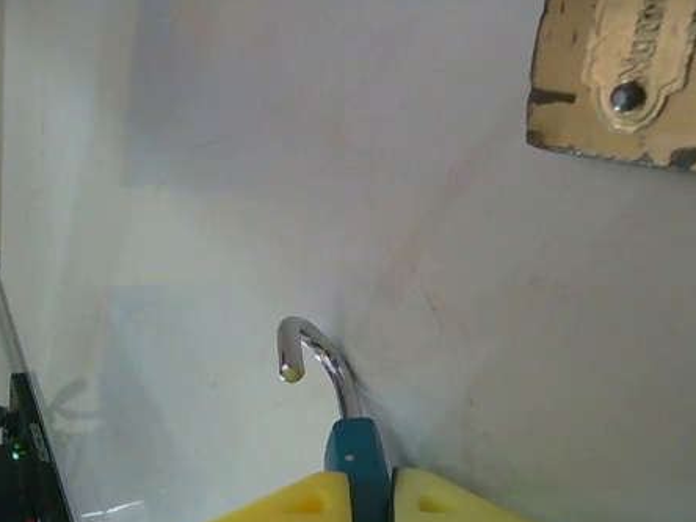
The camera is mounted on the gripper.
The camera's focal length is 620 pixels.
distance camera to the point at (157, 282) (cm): 22
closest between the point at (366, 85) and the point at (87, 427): point at (366, 85)
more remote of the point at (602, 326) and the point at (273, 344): point at (273, 344)
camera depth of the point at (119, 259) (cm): 26
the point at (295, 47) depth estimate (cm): 14
